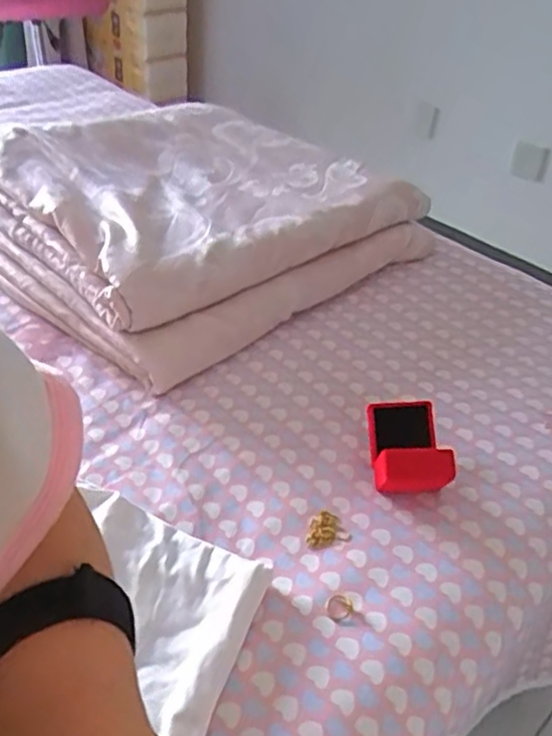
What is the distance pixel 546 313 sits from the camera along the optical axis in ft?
2.781

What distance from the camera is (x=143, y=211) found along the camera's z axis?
814 mm

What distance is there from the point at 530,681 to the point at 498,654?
0.398 metres

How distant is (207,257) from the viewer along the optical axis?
29.26 inches

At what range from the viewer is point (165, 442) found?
0.657 m

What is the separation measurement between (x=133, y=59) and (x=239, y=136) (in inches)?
49.21

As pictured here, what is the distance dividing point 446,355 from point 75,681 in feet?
2.048

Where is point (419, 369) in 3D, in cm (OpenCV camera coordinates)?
(16.5, 0.2, 77.2)

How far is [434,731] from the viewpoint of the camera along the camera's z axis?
1.580ft

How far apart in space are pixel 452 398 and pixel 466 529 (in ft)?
0.590

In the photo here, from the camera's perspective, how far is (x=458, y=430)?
686mm

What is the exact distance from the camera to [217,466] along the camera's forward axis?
25.12 inches

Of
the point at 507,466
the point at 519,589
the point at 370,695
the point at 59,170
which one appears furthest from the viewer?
the point at 59,170

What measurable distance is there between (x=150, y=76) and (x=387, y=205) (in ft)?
4.691

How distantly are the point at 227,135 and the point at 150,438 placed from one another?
0.543 metres

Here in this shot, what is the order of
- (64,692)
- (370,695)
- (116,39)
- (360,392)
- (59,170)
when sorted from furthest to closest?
(116,39)
(59,170)
(360,392)
(370,695)
(64,692)

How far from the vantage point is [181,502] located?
602mm

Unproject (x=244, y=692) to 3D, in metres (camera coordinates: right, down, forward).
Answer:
(-0.023, 0.234, 0.482)

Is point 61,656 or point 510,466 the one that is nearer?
point 61,656

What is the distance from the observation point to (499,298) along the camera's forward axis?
0.872 m

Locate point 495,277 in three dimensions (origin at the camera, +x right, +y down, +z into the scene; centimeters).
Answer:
(29.2, -12.0, 90.2)

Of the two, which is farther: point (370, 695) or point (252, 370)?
point (252, 370)
